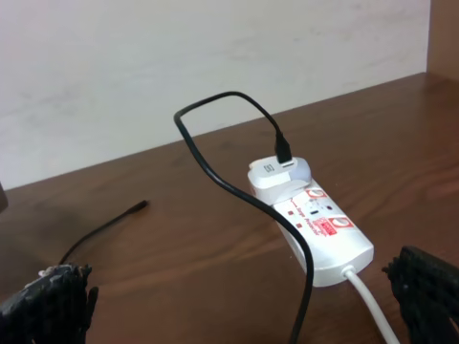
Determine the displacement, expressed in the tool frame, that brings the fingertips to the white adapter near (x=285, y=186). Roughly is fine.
right: 6 cm / down: 9 cm / forward: 23 cm
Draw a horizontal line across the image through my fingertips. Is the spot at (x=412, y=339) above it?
no
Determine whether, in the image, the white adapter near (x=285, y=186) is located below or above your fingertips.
above
